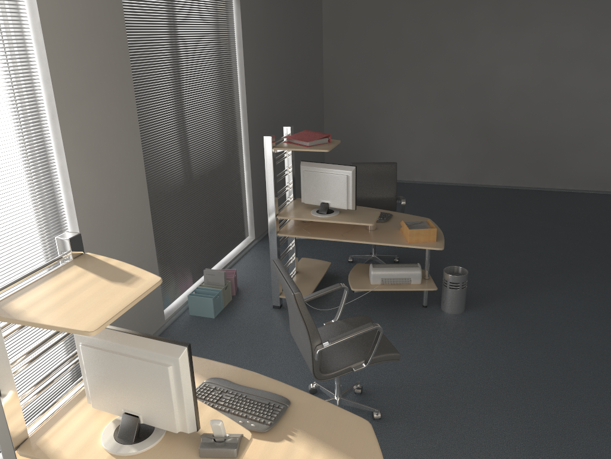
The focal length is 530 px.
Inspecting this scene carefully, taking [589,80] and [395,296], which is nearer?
[395,296]

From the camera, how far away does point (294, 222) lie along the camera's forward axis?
4.81 metres

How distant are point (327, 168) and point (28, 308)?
9.64 feet

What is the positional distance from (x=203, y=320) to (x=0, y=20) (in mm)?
2735

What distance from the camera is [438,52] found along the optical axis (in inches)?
311

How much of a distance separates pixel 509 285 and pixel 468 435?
2.24 meters

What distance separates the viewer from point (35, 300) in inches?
73.3

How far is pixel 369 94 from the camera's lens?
8413 millimetres

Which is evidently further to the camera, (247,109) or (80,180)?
(247,109)

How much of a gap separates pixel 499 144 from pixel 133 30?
5.93m

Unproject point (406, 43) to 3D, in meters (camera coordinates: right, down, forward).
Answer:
(1.53, -2.81, 7.99)

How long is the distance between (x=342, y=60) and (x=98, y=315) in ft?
24.1

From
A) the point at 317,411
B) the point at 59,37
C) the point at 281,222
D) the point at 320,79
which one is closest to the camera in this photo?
the point at 317,411

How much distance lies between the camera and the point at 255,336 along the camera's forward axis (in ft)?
14.3

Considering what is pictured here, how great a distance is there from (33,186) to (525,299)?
4.11m

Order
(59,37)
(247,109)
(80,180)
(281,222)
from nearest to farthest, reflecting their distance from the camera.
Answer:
(59,37)
(80,180)
(281,222)
(247,109)

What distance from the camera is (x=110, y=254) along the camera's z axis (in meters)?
3.78

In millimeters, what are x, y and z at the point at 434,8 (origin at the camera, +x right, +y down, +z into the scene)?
(1883, -3223, 7714)

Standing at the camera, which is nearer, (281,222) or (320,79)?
(281,222)

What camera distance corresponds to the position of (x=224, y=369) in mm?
2709

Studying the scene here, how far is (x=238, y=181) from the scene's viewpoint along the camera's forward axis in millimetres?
5934

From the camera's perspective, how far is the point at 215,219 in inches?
214

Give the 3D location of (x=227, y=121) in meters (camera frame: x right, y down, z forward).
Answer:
(-0.82, -1.13, 5.54)
